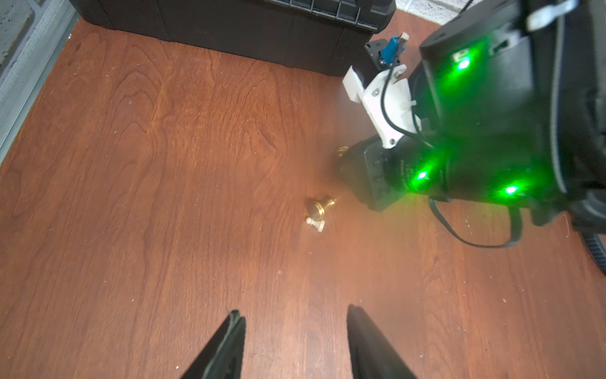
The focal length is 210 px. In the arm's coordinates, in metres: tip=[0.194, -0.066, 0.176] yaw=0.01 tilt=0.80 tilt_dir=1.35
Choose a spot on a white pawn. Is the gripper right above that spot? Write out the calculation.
White pawn: pixel (318, 224)
Where the gripper would land: (266, 281)
Error right in the image ≈ 0.066 m
Error up in the image ≈ 0.065 m
Image right, in the arm's axes = (cos(yaw), sin(yaw)) = (cos(0.01), sin(0.01)) = (1.000, 0.010)
Image up, in the arm's axes = (-sin(yaw), cos(yaw)) = (-0.010, 1.000)
Move = error right × image right + error up × image up = 0.066 × (1.000, 0.010) + 0.065 × (-0.010, 1.000) = (0.065, 0.066) m
New position = tip + move = (0.194, -0.066) + (0.065, 0.066) = (0.259, 0.000) m
Length of the move = √(0.065² + 0.066²) = 0.093 m
Lined up (within 0.02 m)? 0.093 ≥ 0.02, so no
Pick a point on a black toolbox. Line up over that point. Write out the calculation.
Black toolbox: pixel (308, 34)
Where the gripper would land: (266, 281)
Error right in the image ≈ 0.040 m
Error up in the image ≈ 0.310 m
Image right, in the arm's axes = (cos(yaw), sin(yaw)) = (cos(0.01), sin(0.01)) = (1.000, 0.010)
Image up, in the arm's axes = (-sin(yaw), cos(yaw)) = (-0.010, 1.000)
Move = error right × image right + error up × image up = 0.040 × (1.000, 0.010) + 0.310 × (-0.010, 1.000) = (0.037, 0.310) m
New position = tip + move = (0.194, -0.066) + (0.037, 0.310) = (0.231, 0.244) m
Length of the move = √(0.037² + 0.310²) = 0.312 m
Lined up before moving (within 0.02 m)? 0.312 ≥ 0.02, so no
